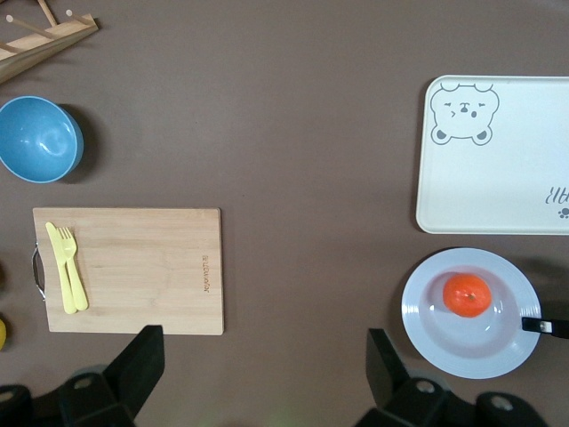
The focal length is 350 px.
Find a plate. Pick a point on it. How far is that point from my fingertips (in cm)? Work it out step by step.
Where the fingertips would meet: at (265, 347), depth ≈ 16.4 cm
Plate: at (484, 346), depth ≈ 64.7 cm
Forward = object depth - fingertip depth = 64.7 - 16.4 = 48.3 cm
Right of the fingertips ≈ 38.5 cm
Down from the fingertips ≈ 18.2 cm
Total distance = √(forward² + right² + down²) = √(48.3² + 38.5² + 18.2²) = 64.4 cm
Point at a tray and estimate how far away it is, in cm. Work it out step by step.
Position in the image: (494, 166)
Edge pixels: (492, 233), (494, 77)
Span in pixels = √((494 - 492)² + (233 - 77)²) = 156 px
Actual span ≈ 26.7 cm
Depth = focal length · actual span / span in pixels = 350 · 26.7 / 156 = 59.9 cm
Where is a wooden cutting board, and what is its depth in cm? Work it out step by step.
Position in the image: (148, 262)
Edge pixels: (44, 271), (220, 271)
Span in pixels = 220 - 44 = 176 px
Actual span ≈ 32.3 cm
Depth = focal length · actual span / span in pixels = 350 · 32.3 / 176 = 64.2 cm
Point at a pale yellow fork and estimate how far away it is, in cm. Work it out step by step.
Position in the image: (68, 242)
Edge pixels: (65, 226), (83, 310)
Span in pixels = √((83 - 65)² + (310 - 226)²) = 86 px
Actual span ≈ 15.7 cm
Depth = focal length · actual span / span in pixels = 350 · 15.7 / 86 = 63.9 cm
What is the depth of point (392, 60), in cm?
56.3
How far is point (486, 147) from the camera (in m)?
0.586
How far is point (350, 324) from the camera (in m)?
0.652
